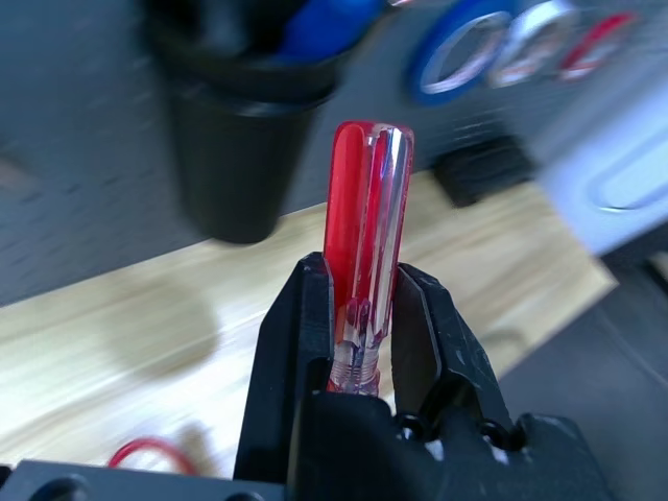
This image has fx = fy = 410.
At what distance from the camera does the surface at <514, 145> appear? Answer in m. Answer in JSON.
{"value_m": 0.648}
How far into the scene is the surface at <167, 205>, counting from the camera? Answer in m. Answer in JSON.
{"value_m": 0.334}
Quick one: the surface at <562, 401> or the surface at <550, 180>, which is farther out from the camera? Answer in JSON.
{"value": "surface at <562, 401>"}
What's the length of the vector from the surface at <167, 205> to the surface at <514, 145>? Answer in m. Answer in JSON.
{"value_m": 0.543}
